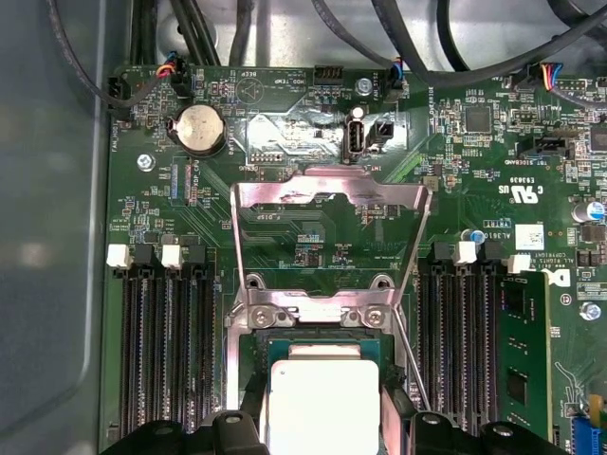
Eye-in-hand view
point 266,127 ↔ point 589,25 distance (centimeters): 14.3
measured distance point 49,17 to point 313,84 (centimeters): 10.1
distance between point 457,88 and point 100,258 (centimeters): 17.6
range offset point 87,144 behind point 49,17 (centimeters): 2.5
